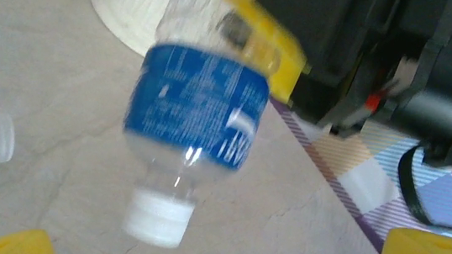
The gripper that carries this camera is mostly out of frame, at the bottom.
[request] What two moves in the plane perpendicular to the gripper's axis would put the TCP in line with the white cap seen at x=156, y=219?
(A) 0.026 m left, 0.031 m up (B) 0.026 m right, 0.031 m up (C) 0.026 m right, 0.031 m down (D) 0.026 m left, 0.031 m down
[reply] D
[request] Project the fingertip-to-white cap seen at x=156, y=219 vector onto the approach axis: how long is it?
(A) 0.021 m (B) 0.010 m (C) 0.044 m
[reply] C
